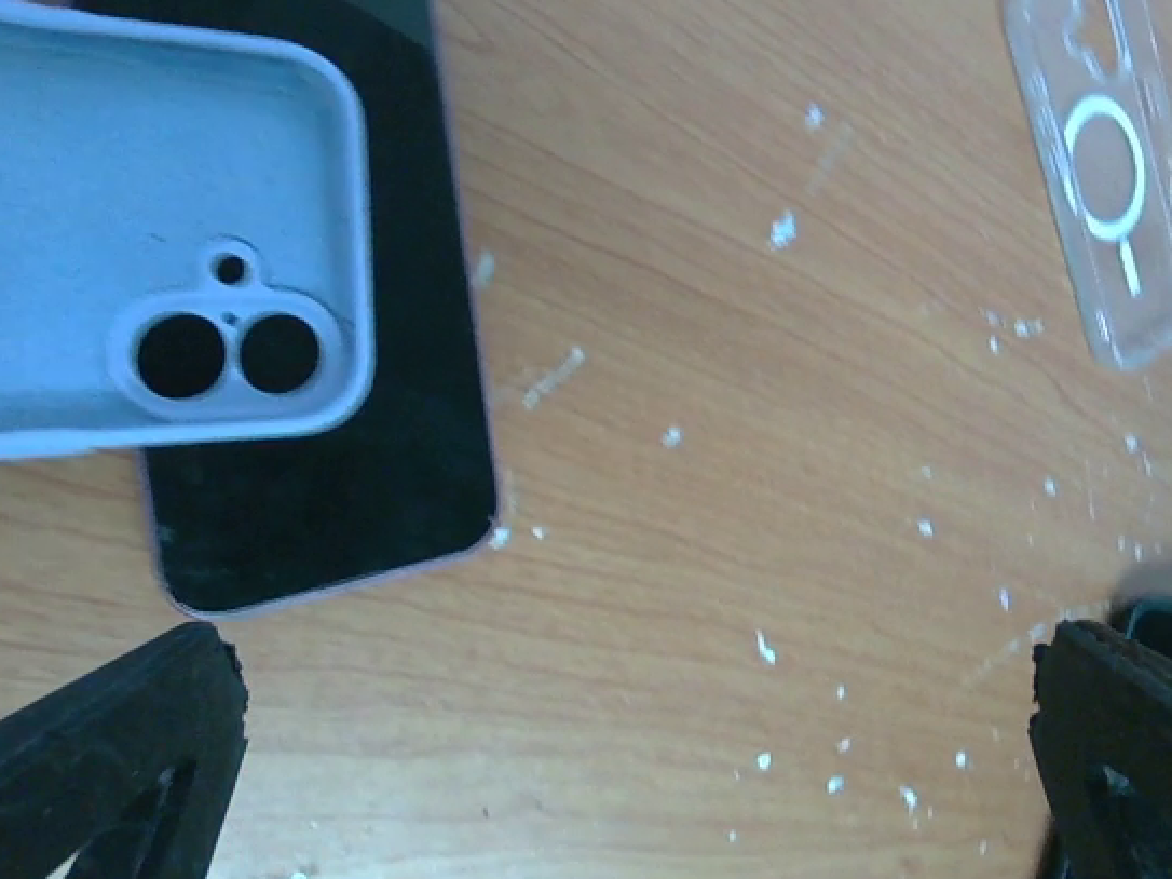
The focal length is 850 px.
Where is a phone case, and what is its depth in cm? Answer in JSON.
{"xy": [160, 286], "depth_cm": 15.6}
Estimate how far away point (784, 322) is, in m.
0.249
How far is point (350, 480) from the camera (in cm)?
17.8
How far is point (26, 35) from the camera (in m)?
0.144
